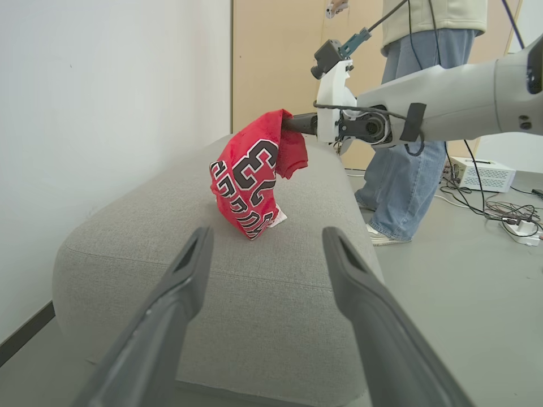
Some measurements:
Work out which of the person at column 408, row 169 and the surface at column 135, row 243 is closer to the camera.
the surface at column 135, row 243

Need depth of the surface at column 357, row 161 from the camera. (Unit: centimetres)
205.9 cm

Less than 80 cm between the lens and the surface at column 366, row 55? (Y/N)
N

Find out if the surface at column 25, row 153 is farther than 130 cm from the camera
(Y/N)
N

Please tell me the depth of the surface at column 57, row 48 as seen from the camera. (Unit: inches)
25.6 in

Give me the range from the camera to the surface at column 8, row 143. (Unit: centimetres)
56.6 cm

